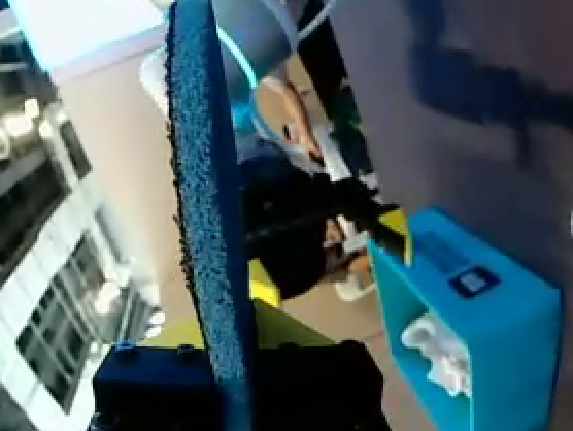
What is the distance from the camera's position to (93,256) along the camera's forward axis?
656.1 cm

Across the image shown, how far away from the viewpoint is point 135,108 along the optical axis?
2149 millimetres

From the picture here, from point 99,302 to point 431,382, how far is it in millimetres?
6624

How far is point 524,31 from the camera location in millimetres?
359

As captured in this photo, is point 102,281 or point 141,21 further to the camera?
point 102,281

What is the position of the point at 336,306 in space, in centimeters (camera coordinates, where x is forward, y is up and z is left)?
(263.0, -56.0, -31.2)

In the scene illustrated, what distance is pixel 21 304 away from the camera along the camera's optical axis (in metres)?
4.474

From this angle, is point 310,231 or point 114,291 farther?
point 114,291

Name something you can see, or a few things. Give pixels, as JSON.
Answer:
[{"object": "insole", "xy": [211, 205]}]

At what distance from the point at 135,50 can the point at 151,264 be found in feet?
4.597

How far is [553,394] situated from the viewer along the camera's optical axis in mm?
510

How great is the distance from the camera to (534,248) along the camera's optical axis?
0.484m

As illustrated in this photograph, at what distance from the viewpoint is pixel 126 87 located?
6.813ft

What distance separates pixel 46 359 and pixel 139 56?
14.863 ft

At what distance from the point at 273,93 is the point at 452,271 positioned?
1788 mm

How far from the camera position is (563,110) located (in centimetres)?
35.2

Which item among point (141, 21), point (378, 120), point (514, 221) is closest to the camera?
point (514, 221)

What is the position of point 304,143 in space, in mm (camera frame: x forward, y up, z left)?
(2009, 333, -83)
